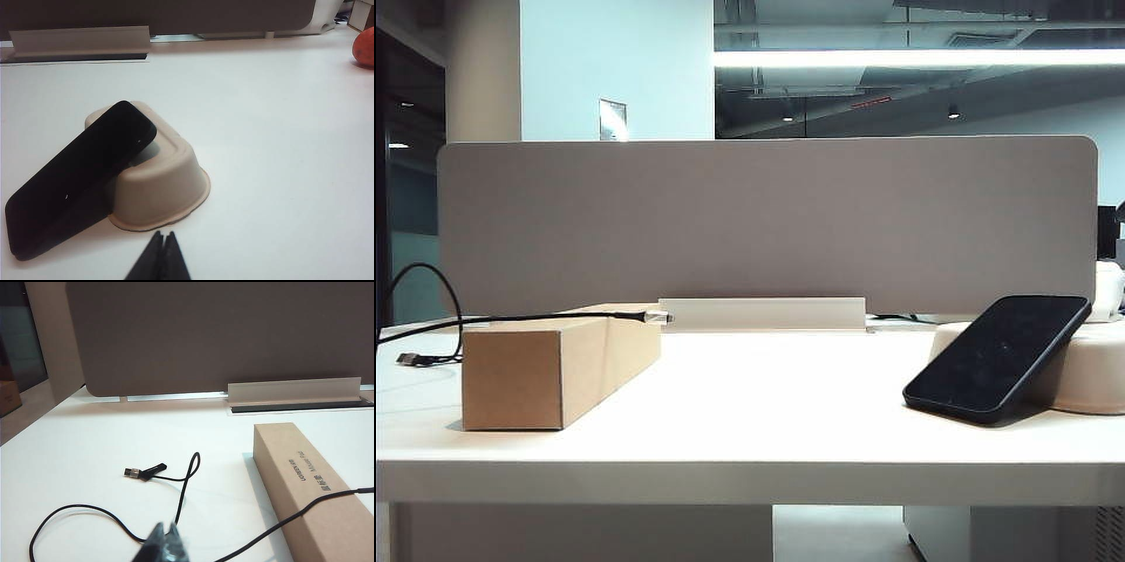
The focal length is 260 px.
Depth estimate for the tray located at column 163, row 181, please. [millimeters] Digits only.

246

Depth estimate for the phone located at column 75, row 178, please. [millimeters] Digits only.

243

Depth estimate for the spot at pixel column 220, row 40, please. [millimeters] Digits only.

772

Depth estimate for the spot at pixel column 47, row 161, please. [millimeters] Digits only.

339

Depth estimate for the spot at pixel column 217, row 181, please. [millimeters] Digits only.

300

